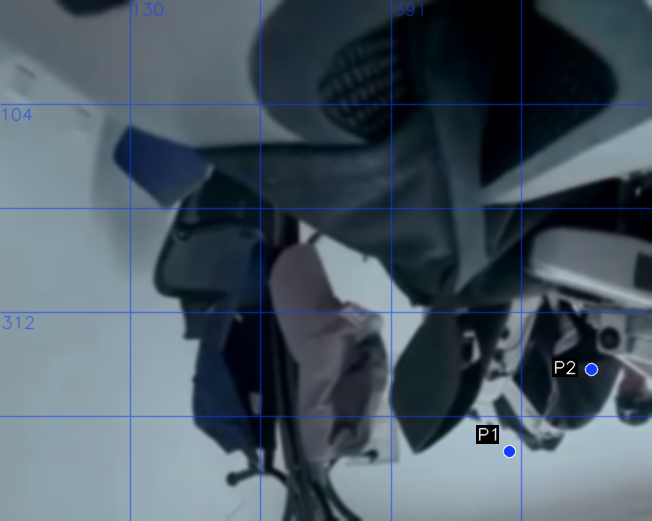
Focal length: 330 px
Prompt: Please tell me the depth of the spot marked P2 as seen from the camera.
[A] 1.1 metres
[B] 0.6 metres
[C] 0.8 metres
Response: [B] 0.6 metres

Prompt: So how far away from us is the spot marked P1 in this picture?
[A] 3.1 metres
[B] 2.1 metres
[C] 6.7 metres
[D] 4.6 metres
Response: [B] 2.1 metres

